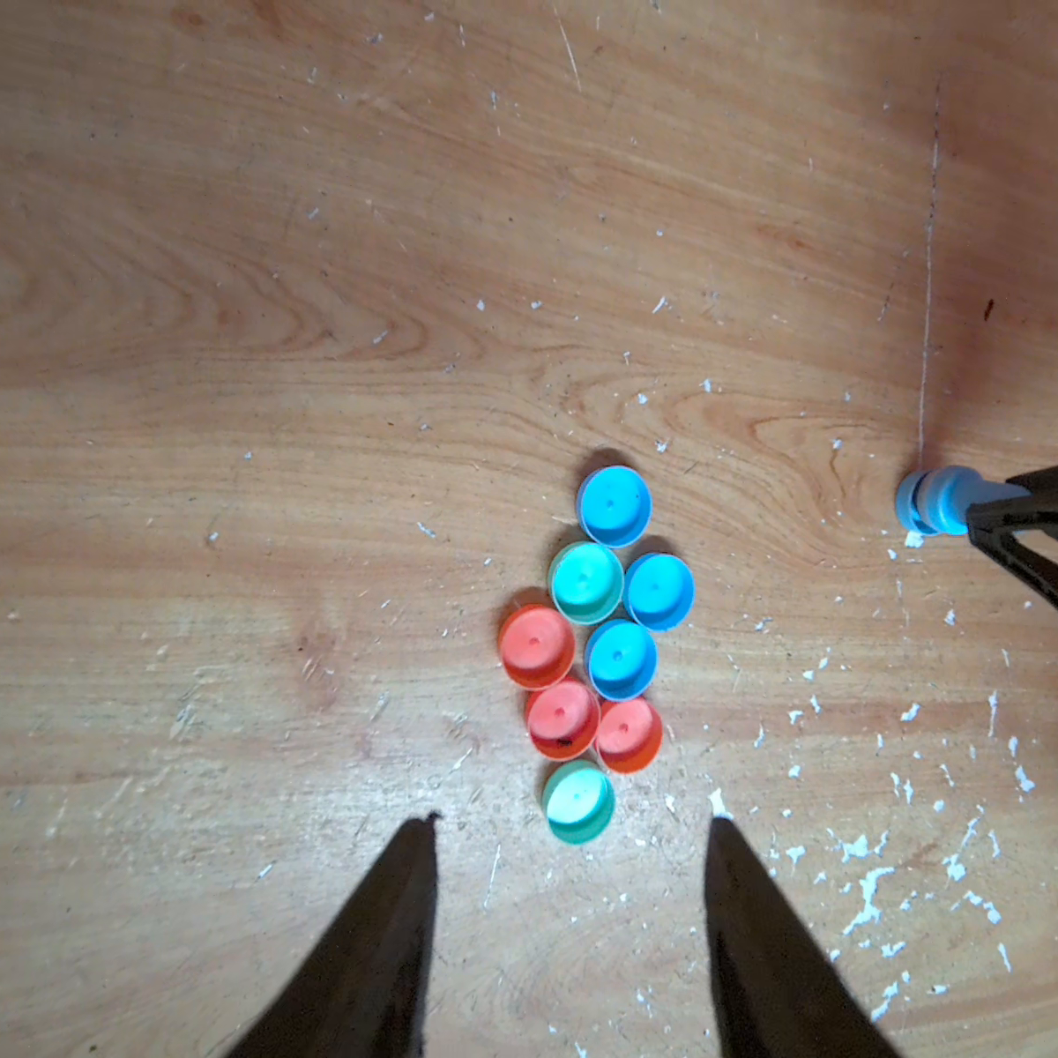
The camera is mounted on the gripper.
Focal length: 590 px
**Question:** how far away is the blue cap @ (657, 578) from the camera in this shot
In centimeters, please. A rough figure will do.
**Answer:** I'd estimate 22 centimeters.

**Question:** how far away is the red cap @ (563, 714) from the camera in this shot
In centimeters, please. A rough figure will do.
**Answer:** I'd estimate 21 centimeters.

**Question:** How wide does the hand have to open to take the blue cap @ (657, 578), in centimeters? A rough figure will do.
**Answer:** Probably around 3 centimeters.

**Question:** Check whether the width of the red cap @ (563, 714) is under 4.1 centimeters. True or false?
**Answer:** true

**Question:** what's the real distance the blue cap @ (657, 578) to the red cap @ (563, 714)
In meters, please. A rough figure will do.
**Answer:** Close to 0.06 meters.

